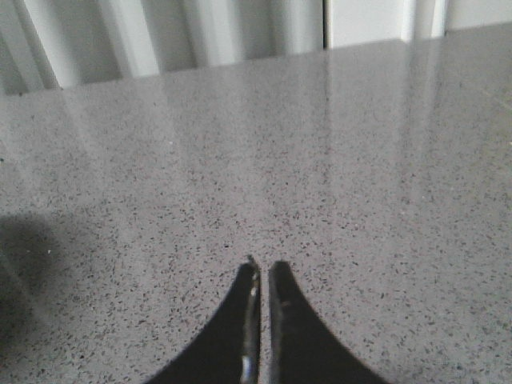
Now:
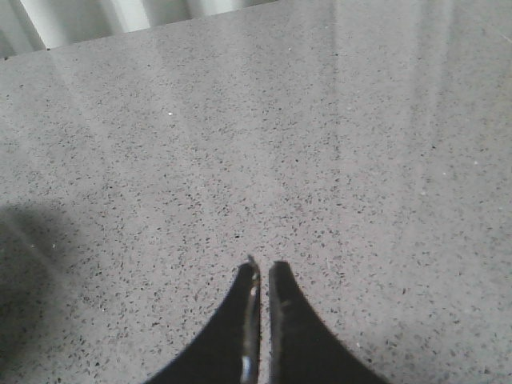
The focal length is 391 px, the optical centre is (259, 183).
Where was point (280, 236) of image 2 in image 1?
[267, 246]
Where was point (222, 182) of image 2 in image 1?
[215, 200]
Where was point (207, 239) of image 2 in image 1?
[198, 248]
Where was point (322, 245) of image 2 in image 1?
[307, 254]
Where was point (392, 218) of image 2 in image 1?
[373, 233]
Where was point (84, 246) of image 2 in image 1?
[78, 252]
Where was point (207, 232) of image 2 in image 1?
[198, 242]
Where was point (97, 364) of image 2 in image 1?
[81, 357]
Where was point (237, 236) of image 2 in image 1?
[226, 246]
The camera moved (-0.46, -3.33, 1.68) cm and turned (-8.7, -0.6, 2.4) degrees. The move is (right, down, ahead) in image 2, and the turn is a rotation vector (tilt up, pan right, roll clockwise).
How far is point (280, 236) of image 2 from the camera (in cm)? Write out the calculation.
Same point in image 1: (267, 246)
Lens distortion: small
Without the rotation = (267, 246) rotated by (8.7, 0.6, -2.4) degrees = (272, 186)
Parallax in y = 186 − 236 = -50 px
Pixels from centre = 186 − 183 = 3 px
Depth = (focal length × move down − pixels from centre × move ahead) ÷ parallax = (391 × (-3.33) − 3 × 1.68) ÷ (-50) = (-1302.03 − 5.04) ÷ (-50) = -1307.07 ÷ (-50) = 26.1 cm
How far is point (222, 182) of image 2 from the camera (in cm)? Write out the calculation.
Same point in image 1: (215, 200)
Lens distortion: small
Without the rotation = (215, 200) rotated by (8.7, 0.6, -2.4) degrees = (218, 142)
Parallax in y = 142 − 182 = -40 px
Pixels from centre = 142 − 183 = -41 px
Depth = (focal length × move down − pixels from centre × move ahead) ÷ parallax = (391 × (-3.33) − (-41) × 1.68) ÷ (-40) = (-1302.03 − (-68.88)) ÷ (-40) = -1233.15 ÷ (-40) = 30.8 cm
